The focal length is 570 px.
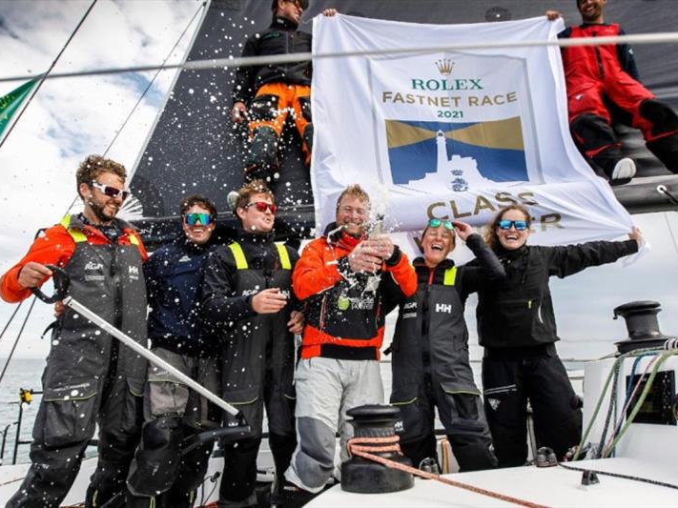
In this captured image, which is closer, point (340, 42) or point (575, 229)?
point (575, 229)

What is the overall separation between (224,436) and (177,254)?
110 cm

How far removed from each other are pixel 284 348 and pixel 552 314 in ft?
4.56

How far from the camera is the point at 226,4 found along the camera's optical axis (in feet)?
14.3

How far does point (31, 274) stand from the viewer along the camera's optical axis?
2398 mm

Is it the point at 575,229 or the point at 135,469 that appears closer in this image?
the point at 135,469

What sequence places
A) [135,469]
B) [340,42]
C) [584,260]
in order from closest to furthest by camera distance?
[135,469] → [584,260] → [340,42]

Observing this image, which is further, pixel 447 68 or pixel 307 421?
pixel 447 68

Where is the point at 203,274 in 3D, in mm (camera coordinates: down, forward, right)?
(100, 2846, -675)

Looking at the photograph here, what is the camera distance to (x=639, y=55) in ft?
12.0

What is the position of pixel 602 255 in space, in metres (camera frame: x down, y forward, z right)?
(0.01, 3.16, 1.46)

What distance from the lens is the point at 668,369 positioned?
151 cm

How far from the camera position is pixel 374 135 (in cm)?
359

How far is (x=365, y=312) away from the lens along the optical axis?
2.67 m

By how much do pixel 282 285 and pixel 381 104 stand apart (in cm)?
148

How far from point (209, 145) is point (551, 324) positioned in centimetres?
250

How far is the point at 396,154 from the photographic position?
3.54 m

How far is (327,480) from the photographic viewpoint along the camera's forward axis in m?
2.44

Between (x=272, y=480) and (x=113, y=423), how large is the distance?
1.00 metres

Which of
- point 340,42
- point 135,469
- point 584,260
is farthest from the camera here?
point 340,42

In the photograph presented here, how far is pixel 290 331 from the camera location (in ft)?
9.18

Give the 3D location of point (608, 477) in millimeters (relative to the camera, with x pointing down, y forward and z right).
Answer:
(535, 1362, 644)

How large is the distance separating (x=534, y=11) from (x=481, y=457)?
300cm
